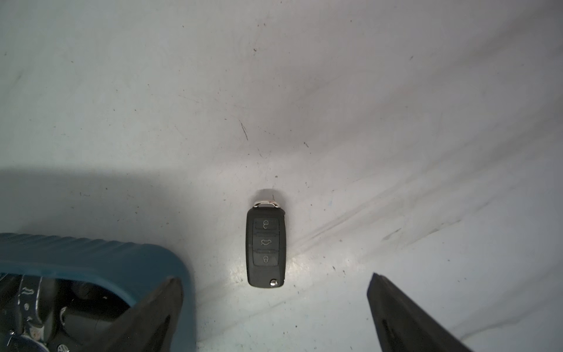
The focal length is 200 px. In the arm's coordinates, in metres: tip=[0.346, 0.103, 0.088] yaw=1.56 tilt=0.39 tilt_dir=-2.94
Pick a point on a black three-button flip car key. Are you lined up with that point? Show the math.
Black three-button flip car key: at (266, 248)
Where the gripper would land: (283, 238)
Error right in the image ≈ -0.014 m
Error up in the image ≈ -0.009 m
Image right, in the arm's axes = (cos(yaw), sin(yaw)) = (cos(1.56), sin(1.56)) = (0.011, 1.000)
Image up, in the arm's axes = (-sin(yaw), cos(yaw)) = (-1.000, 0.011)
Move = error right × image right + error up × image up = -0.014 × (0.011, 1.000) + (-0.009) × (-1.000, 0.011) = (0.009, -0.014) m
Goal = tip + move = (0.346, 0.103) + (0.009, -0.014) = (0.355, 0.089) m
Length of the move = √(0.009² + (-0.014)²) = 0.017 m
Lined up (within 0.02 m)? 0.017 < 0.02, so yes
